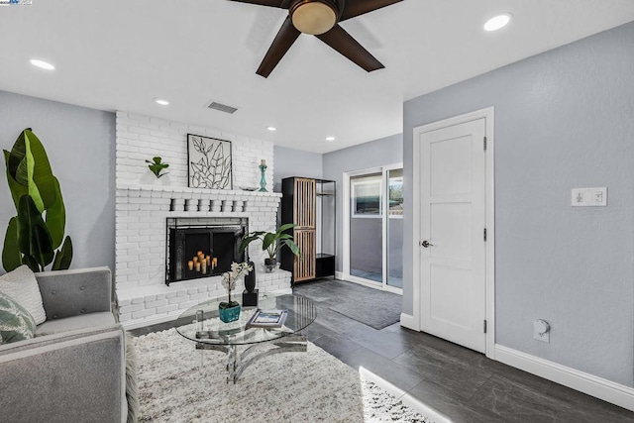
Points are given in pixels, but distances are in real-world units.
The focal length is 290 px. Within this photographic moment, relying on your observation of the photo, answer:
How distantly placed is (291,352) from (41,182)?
2713mm

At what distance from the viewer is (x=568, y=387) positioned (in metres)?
2.00

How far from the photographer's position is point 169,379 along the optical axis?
6.67 ft

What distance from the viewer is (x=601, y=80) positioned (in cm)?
194

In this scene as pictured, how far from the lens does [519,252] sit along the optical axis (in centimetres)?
228

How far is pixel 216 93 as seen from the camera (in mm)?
2961

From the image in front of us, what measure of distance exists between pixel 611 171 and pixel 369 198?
331cm

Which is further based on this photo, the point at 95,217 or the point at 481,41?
the point at 95,217

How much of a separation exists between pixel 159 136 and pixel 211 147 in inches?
26.0

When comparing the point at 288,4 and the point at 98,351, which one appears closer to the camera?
the point at 98,351

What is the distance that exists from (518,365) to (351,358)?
1295 mm

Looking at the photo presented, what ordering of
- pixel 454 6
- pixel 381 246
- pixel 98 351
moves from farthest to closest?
pixel 381 246, pixel 454 6, pixel 98 351

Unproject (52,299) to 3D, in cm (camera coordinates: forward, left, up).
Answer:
(215, 199, -66)

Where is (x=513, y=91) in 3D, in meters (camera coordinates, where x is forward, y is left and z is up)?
(2.32, -1.59, 0.97)

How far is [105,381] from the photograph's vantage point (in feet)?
3.75

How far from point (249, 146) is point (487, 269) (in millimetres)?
3604

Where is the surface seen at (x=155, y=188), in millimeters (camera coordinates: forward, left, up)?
(3521, 1985, 279)

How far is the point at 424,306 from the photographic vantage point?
2.90 metres

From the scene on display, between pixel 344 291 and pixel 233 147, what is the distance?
2791mm

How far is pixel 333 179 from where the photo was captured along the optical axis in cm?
547

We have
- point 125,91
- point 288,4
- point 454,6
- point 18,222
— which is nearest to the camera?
point 288,4

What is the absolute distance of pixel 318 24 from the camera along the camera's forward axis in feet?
4.75

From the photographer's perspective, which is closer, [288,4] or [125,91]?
[288,4]
